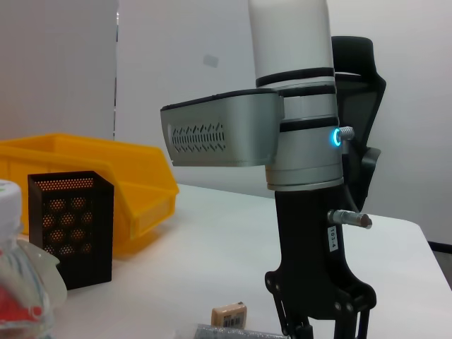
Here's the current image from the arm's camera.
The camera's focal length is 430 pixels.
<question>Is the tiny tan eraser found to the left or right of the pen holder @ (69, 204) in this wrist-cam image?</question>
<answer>right</answer>
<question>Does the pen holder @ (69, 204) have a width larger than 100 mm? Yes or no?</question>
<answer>No.</answer>
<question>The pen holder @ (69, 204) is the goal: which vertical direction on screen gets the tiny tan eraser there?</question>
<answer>up</answer>
